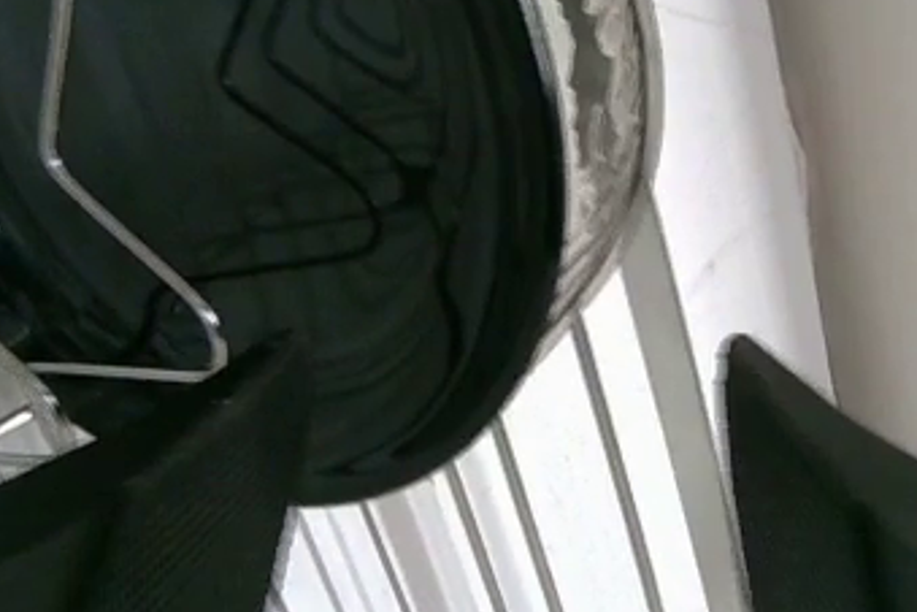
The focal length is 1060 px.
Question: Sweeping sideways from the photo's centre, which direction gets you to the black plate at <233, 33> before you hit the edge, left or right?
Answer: left

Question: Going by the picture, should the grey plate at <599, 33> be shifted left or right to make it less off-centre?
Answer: left

